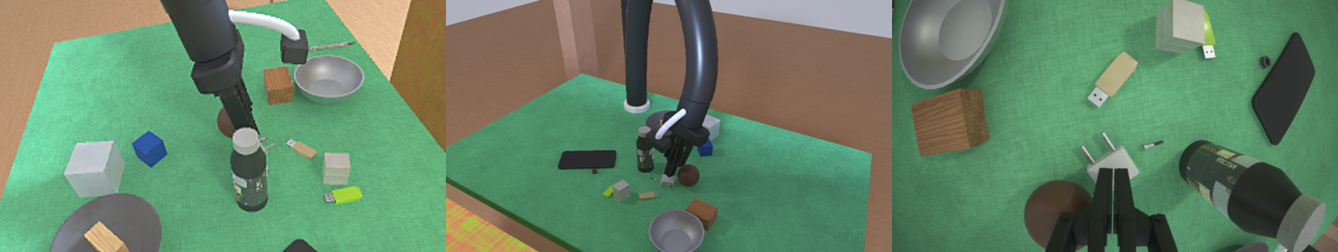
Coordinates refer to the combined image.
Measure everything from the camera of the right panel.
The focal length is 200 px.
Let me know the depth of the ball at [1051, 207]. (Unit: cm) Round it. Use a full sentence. From the viewpoint of this photo, the ball at [1051, 207] is 11 centimetres away.
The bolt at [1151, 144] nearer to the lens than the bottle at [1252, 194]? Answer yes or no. no
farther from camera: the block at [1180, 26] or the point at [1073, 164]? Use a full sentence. Comparing how far the block at [1180, 26] and the point at [1073, 164] are from the camera, the farther is the point at [1073, 164].
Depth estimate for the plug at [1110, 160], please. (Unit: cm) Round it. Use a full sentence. Measured from the camera, the plug at [1110, 160] is 15 centimetres away.
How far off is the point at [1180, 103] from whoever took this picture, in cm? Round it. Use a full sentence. In camera coordinates, the point at [1180, 103] has a depth of 17 centimetres.
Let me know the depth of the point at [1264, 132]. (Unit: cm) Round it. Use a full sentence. In camera coordinates, the point at [1264, 132] has a depth of 19 centimetres.
